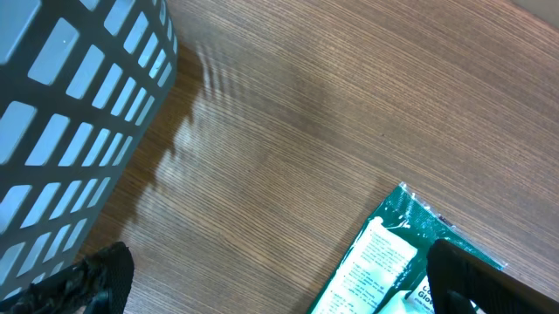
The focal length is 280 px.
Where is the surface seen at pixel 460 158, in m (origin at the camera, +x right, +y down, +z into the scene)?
(0.191, 0.001, 0.297)

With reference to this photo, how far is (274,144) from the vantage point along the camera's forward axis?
286 mm

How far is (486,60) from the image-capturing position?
1.016 ft

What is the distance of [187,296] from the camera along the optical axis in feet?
0.877

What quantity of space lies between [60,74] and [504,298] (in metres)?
0.170

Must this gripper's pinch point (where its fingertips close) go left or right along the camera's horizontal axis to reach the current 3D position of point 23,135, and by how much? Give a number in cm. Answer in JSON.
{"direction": "left", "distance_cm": 10.4}

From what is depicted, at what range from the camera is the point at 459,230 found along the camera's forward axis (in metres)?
0.290

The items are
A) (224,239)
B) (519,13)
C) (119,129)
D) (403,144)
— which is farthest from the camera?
(519,13)

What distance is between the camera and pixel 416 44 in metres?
0.306

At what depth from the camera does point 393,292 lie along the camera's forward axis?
26.7 centimetres

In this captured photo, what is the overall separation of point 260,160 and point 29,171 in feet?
0.599

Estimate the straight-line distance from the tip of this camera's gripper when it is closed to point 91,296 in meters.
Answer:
0.053

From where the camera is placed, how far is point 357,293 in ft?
0.872

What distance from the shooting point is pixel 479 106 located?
30.4cm

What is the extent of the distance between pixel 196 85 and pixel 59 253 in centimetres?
18.2

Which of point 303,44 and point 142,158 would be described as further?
point 303,44

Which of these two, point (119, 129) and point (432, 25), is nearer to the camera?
point (119, 129)

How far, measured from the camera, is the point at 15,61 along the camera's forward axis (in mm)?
97

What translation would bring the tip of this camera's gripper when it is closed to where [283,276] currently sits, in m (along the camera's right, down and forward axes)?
(0.004, 0.081, 0.179)

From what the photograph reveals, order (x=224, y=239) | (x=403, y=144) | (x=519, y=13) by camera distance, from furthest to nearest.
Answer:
(x=519, y=13)
(x=403, y=144)
(x=224, y=239)

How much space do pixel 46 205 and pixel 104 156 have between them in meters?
0.049

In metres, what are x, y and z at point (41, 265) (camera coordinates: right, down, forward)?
(-0.160, 0.072, 0.187)

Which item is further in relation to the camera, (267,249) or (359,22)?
(359,22)

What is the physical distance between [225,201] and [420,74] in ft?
0.803

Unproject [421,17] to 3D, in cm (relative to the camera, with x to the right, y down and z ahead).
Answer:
(15.5, -15.6, 31.0)

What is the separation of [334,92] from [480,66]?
168mm

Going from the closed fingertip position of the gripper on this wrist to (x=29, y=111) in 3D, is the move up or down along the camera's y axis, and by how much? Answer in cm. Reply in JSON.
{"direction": "up", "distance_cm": 5.2}
